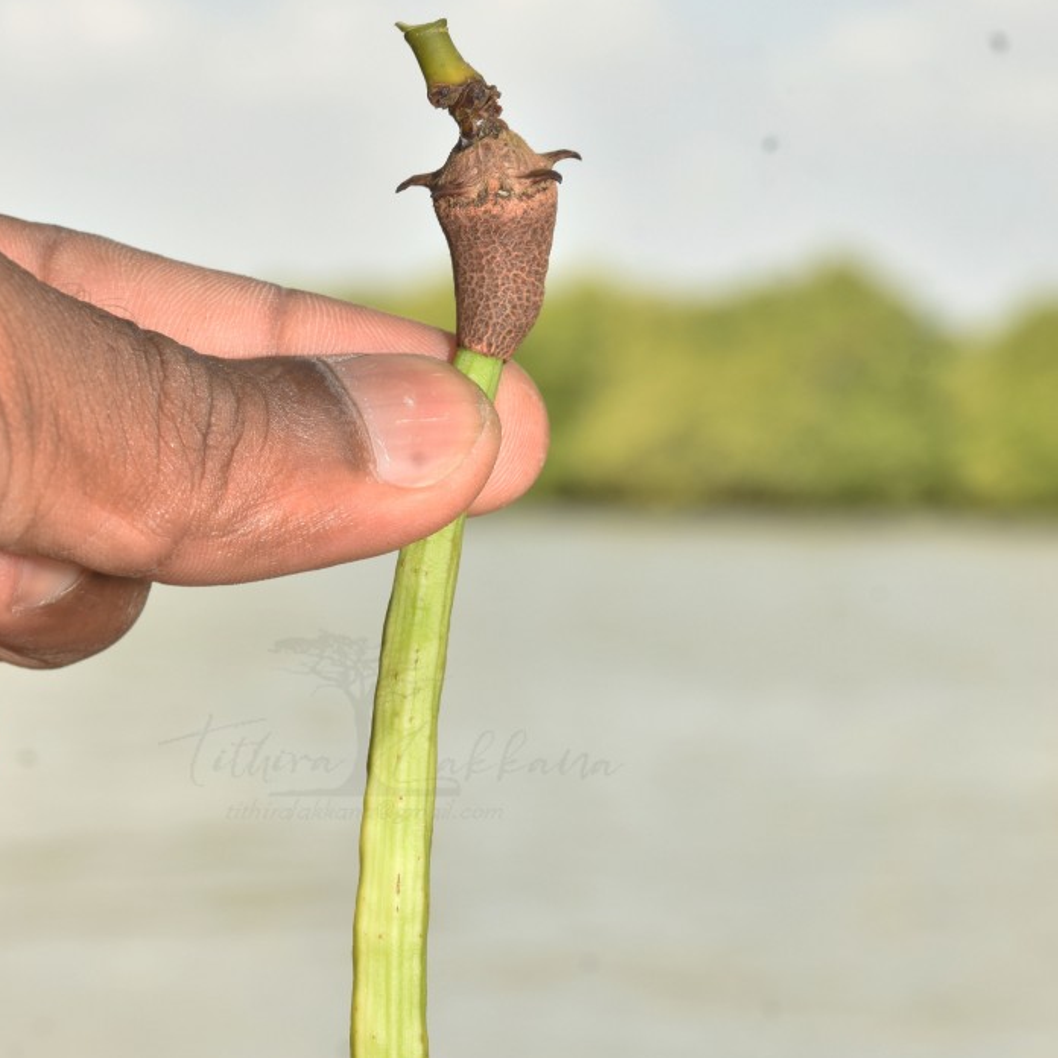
- What's the overall length of the brown fruit capsule? Roughly is fine. Say it as you would aloud.
- three centimetres
